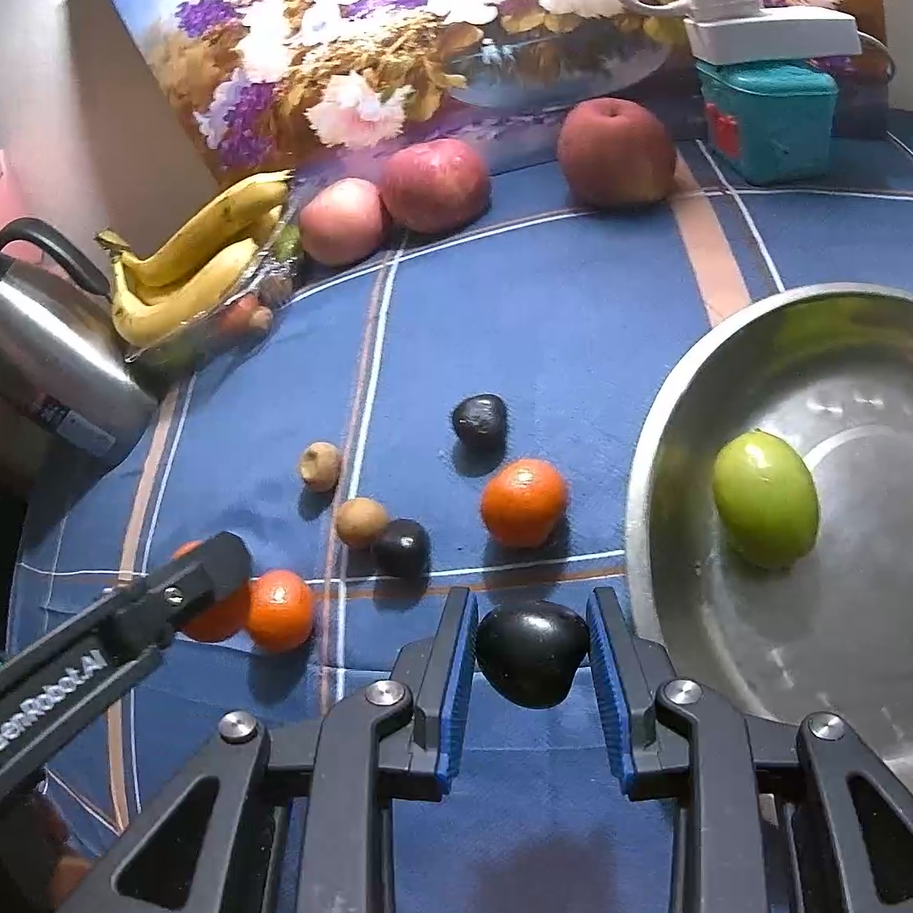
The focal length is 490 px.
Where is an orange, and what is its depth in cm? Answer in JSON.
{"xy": [526, 495], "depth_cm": 18.4}
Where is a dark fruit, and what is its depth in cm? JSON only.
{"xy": [530, 649], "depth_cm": 10.7}
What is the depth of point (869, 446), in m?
0.181
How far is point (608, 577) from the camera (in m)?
0.193
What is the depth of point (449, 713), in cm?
7.7
